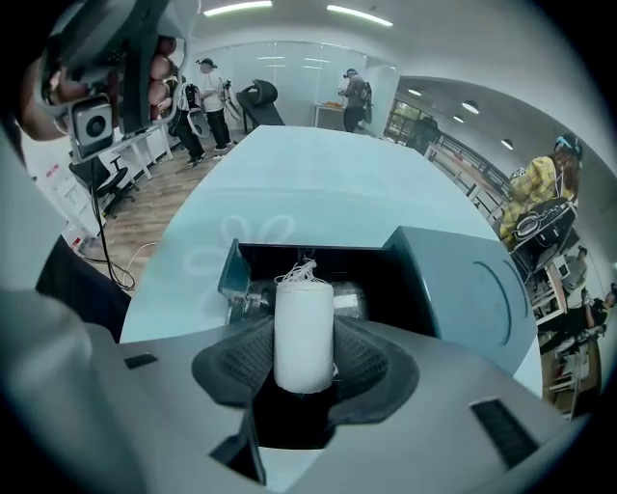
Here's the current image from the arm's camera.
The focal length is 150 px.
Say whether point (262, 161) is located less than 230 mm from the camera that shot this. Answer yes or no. No.
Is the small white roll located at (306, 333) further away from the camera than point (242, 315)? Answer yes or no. No.
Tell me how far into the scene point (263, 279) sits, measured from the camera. 155 mm.
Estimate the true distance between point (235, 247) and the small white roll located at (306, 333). 88 mm.
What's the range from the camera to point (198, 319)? 120 mm.
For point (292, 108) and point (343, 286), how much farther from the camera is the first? 2699 mm.
